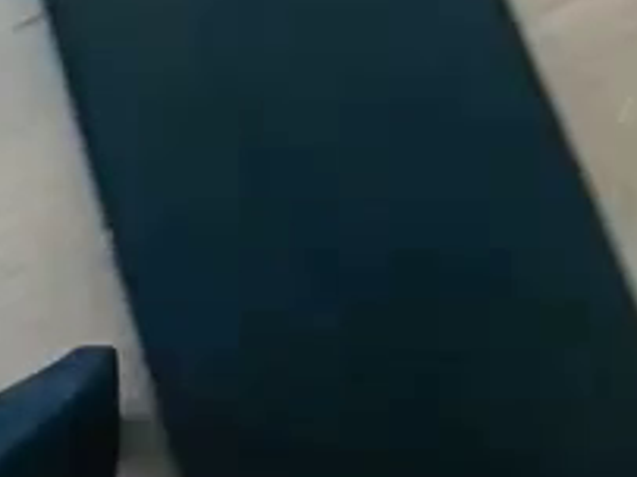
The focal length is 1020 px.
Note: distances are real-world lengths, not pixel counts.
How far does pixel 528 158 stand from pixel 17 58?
0.059 metres

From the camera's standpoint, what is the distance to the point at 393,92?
4.44 inches

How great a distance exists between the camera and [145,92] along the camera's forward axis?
0.115 m

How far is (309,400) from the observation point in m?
0.106

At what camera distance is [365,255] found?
109 mm

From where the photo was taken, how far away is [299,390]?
0.106 meters

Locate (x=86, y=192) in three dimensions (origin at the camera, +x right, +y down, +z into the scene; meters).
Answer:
(-0.026, -0.005, 0.113)

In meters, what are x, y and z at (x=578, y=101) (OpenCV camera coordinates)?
(0.029, -0.015, 0.111)

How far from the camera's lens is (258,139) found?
0.113 m

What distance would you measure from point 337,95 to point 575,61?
0.027 m

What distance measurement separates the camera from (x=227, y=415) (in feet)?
0.350

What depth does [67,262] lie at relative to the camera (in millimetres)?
112

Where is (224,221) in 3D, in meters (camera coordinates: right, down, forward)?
(-0.010, -0.002, 0.111)

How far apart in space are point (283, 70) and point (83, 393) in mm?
43

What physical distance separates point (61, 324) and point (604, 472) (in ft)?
0.192

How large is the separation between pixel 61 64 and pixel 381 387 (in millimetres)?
52

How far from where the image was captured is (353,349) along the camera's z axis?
4.21 inches

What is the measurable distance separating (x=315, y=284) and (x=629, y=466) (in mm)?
37
